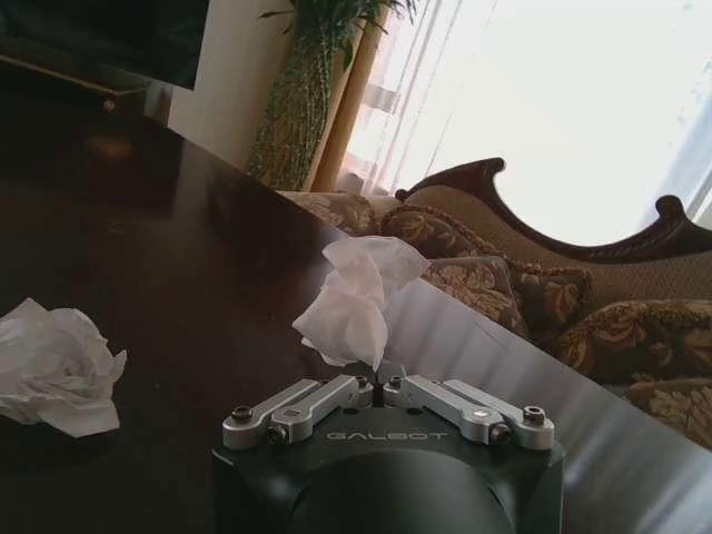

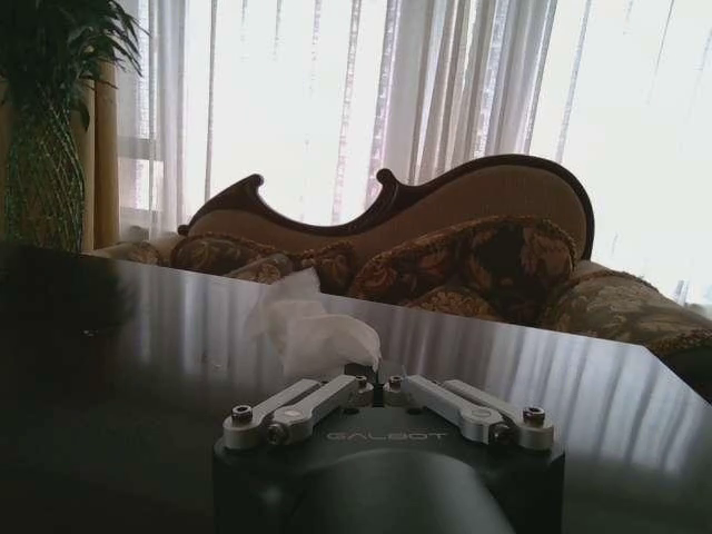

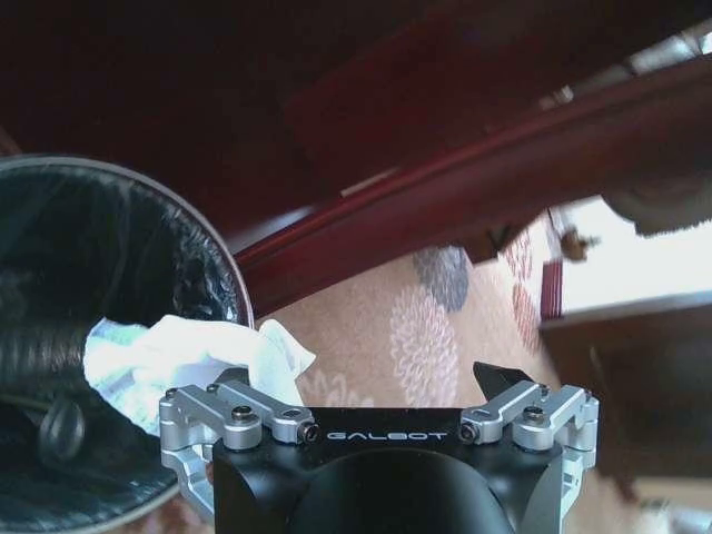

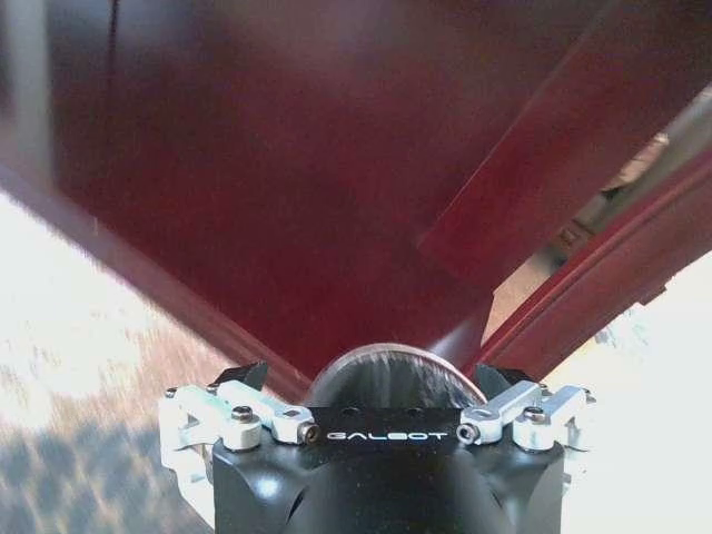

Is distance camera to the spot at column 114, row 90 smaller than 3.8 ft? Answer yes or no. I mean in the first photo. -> no
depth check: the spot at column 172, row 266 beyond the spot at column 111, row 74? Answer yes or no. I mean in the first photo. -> no
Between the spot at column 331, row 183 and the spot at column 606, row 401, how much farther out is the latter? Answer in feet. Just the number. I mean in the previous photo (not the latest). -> 3.4
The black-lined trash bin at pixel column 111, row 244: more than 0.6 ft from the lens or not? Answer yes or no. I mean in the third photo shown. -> yes
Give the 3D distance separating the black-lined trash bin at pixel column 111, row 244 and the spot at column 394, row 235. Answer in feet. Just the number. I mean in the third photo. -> 0.8
